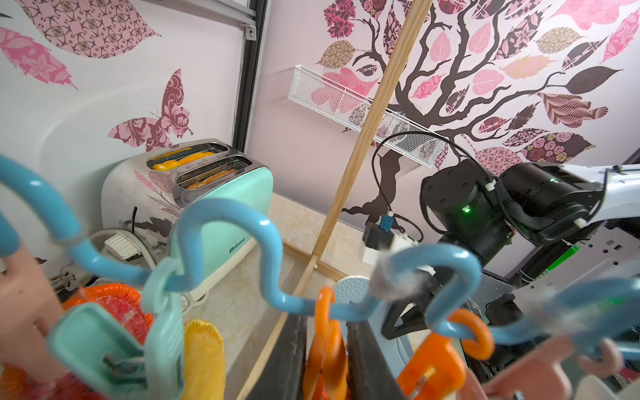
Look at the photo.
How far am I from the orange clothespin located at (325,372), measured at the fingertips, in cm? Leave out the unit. 2.1
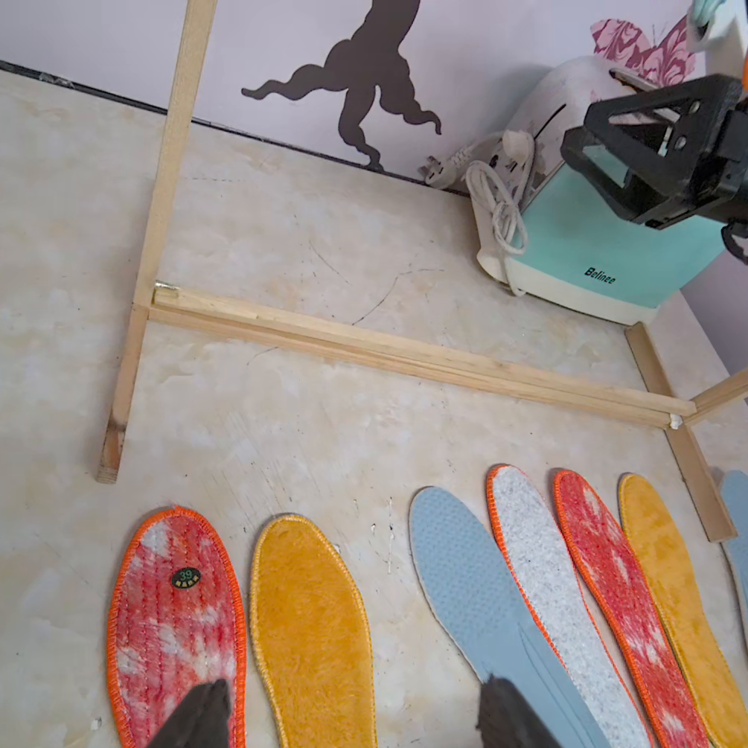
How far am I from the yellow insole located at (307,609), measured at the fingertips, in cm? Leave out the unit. 24.9
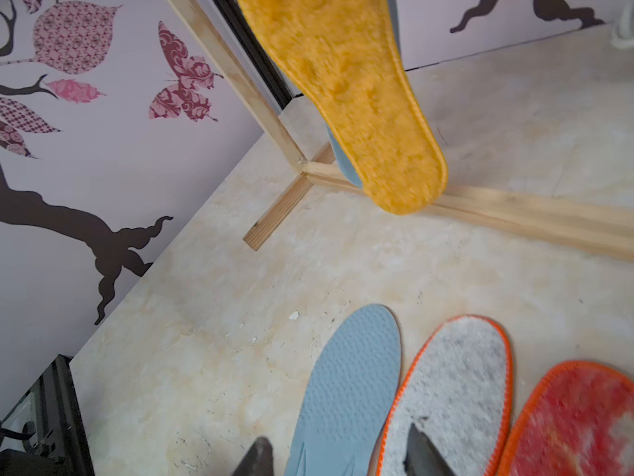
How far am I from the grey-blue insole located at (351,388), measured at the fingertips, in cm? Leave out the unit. 17.7
